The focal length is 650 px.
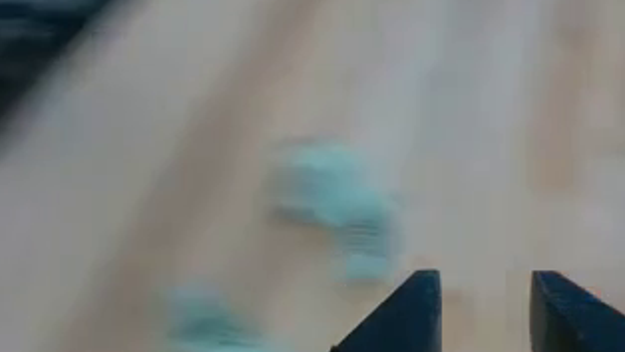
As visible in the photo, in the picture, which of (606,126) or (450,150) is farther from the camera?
(606,126)

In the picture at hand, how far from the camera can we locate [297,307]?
283mm

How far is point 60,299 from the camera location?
0.27 meters

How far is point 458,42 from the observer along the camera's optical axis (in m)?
0.41

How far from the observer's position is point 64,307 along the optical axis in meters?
0.27

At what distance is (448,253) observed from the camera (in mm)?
311

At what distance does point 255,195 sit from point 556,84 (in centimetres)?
21.6

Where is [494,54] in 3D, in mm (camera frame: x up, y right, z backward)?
(79, 118, -410)

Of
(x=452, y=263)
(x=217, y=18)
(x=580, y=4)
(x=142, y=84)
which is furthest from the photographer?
(x=580, y=4)

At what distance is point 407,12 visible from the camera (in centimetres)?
41.8

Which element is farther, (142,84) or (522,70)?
(522,70)

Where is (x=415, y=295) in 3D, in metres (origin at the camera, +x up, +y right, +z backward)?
(-0.017, 0.015, -0.093)

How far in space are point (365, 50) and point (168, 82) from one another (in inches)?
4.49

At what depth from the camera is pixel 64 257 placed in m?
0.28

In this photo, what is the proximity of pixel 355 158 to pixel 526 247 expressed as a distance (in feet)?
0.33

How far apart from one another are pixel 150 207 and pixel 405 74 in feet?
0.54

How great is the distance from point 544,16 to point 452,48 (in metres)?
0.09

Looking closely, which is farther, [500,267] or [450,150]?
[450,150]

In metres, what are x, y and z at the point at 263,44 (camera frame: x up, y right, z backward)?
(0.073, -0.025, -0.376)

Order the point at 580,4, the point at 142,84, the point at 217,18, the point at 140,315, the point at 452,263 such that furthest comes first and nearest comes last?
1. the point at 580,4
2. the point at 217,18
3. the point at 142,84
4. the point at 452,263
5. the point at 140,315

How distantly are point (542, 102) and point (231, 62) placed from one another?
187 millimetres

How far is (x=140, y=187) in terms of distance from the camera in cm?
30.6

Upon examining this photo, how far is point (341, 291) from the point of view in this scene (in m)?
0.29
